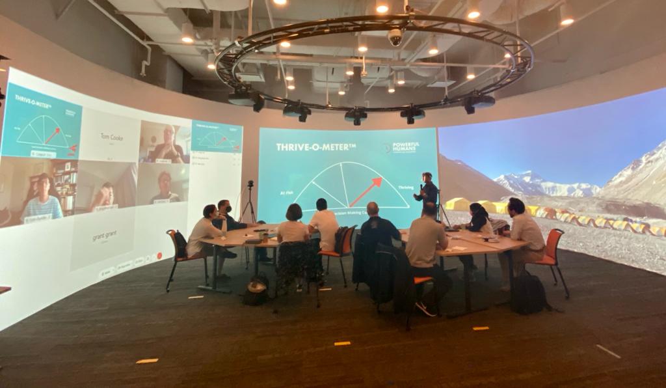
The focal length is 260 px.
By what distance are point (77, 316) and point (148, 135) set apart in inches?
135

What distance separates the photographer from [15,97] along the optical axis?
3.06 meters

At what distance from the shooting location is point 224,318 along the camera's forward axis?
127 inches

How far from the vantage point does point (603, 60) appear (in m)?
5.54

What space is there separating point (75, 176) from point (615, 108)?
9.78m

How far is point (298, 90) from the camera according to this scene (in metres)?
8.57

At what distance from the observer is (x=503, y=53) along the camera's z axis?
6.82 meters

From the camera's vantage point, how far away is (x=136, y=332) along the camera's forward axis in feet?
9.55

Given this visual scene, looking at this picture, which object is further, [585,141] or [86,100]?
[585,141]

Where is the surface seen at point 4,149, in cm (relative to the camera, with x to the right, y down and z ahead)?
(-374, -51, 295)

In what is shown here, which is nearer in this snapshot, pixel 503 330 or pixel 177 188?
pixel 503 330

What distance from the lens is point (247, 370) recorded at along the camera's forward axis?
2.31 metres

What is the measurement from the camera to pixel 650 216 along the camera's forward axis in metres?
4.68

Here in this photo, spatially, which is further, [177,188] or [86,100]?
[177,188]

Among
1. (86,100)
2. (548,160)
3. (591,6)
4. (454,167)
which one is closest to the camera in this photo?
(86,100)

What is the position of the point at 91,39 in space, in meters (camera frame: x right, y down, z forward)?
(-4.28, -2.74, 4.59)

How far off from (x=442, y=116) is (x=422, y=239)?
18.6ft

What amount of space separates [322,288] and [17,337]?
355 cm

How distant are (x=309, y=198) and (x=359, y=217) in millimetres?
1606

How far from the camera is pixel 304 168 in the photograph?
746cm

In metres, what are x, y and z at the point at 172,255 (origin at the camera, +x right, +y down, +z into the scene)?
(-3.67, 1.40, 5.91)

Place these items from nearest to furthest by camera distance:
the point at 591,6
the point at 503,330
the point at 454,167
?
the point at 503,330
the point at 591,6
the point at 454,167

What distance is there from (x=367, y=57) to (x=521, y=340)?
6.04 m
